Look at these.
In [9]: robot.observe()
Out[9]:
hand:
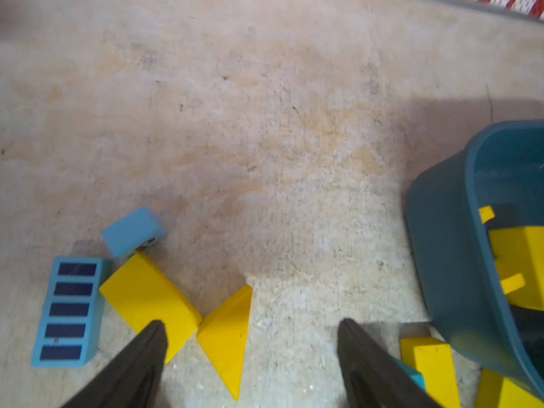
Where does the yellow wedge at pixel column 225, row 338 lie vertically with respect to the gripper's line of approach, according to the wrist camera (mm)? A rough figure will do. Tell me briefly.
Estimate: 41 mm down.
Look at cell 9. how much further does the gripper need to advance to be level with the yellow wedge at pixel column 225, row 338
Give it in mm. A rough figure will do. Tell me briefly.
24 mm from the fingertips.
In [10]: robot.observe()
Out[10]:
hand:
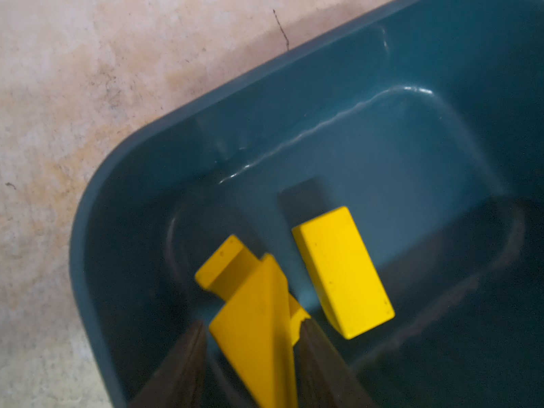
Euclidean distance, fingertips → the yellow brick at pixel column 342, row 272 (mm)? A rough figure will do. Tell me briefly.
Roughly 55 mm.
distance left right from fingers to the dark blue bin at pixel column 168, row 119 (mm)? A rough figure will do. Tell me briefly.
33 mm left or so.
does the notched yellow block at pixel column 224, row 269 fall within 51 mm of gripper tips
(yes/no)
Yes
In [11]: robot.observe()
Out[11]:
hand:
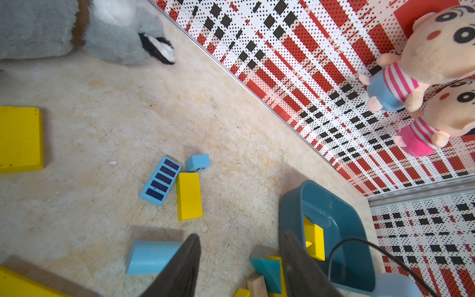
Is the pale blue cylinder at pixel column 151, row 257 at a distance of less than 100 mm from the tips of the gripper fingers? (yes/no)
No
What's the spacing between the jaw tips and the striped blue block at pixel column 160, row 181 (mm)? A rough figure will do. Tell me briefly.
Roughly 165 mm.
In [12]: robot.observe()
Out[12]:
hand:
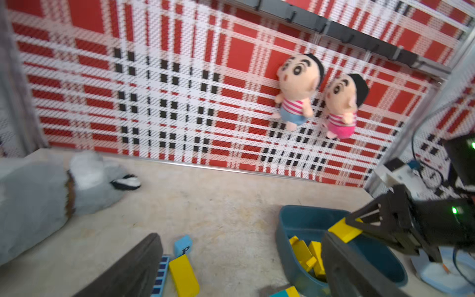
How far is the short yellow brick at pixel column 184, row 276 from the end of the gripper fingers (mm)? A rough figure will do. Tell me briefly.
I'd put it at 253 mm.
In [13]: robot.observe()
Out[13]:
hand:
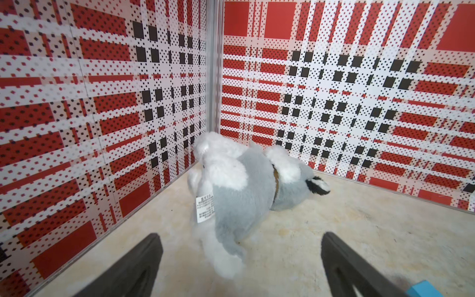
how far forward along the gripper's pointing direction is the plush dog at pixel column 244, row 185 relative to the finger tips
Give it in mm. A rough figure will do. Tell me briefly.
Roughly 113 mm ahead of the tips.
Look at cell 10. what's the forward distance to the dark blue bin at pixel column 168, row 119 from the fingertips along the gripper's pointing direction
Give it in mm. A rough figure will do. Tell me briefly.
Around 33 mm forward.
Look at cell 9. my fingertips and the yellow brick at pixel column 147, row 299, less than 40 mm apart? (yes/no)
No
